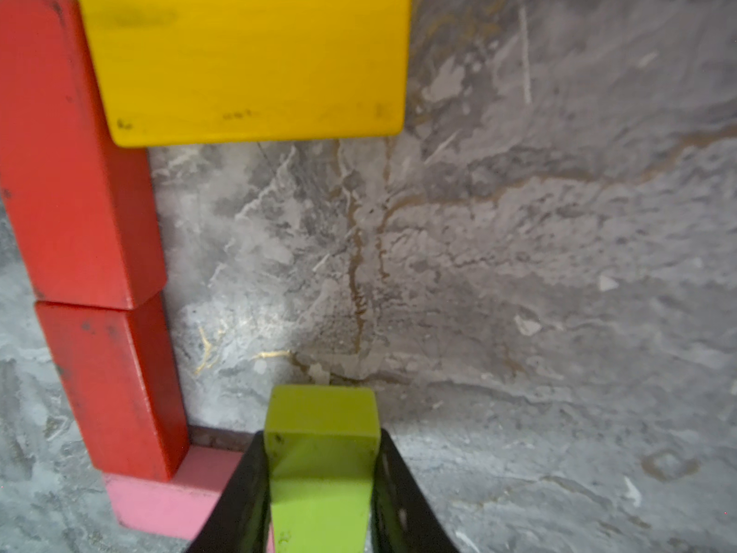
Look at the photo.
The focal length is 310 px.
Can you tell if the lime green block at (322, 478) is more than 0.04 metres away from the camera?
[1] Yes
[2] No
1
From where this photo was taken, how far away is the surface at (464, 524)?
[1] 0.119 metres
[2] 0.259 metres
1
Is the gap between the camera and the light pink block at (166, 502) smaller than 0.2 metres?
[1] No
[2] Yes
2
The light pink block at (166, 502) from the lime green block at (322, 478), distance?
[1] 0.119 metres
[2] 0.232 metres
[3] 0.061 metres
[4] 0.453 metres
3
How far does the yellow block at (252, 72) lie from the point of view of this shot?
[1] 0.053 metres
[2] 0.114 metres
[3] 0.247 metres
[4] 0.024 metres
1
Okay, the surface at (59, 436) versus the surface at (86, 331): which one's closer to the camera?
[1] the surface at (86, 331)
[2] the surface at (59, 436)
1
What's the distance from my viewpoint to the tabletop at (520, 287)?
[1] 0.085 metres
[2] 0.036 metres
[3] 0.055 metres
1
